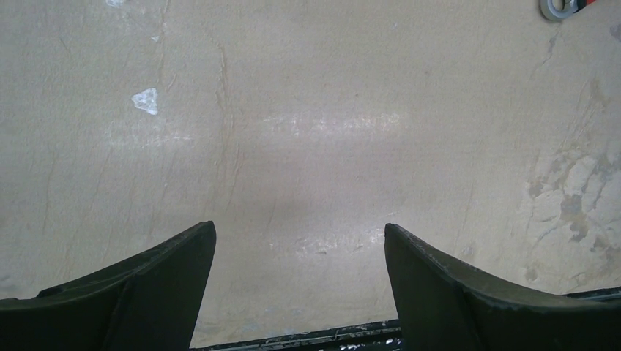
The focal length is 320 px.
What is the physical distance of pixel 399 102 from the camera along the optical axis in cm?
25.0

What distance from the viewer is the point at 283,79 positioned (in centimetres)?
22.9

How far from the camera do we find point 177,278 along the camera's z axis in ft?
0.344

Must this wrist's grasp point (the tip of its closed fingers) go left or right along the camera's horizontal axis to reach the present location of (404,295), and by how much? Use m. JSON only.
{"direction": "right", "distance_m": 0.041}

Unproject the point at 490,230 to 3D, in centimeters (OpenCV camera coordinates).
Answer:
(15.6, 4.8, 27.9)

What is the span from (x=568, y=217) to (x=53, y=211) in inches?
16.63

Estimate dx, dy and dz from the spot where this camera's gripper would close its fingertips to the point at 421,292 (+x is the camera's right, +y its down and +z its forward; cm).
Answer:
(4.1, 1.2, -4.9)

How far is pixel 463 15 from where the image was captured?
256 millimetres

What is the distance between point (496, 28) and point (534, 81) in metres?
0.059

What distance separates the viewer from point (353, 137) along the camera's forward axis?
0.244 m

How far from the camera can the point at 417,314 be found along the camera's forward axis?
10.2cm

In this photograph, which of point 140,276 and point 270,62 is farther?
point 270,62

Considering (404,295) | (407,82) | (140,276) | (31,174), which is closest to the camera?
(140,276)

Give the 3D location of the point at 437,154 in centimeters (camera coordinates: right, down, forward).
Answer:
(10.2, -1.8, 26.1)

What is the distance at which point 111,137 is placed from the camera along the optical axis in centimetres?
20.8

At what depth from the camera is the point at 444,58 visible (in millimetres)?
255

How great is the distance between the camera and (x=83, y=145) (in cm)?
20.5

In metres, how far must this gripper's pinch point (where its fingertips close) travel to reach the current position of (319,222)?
0.097

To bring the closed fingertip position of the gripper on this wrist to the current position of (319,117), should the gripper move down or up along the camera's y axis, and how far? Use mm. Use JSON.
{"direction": "up", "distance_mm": 69}

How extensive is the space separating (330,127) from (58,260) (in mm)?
207

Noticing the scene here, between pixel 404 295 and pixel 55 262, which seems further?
pixel 55 262

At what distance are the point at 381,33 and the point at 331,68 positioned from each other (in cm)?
4.9

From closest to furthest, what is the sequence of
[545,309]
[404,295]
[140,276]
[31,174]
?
1. [545,309]
2. [140,276]
3. [404,295]
4. [31,174]

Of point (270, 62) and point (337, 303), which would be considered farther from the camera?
point (337, 303)

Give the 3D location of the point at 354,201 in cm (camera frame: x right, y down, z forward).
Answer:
(3.2, 1.9, 24.9)

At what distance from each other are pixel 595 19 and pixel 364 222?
0.282m

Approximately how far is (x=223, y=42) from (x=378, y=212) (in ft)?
0.561
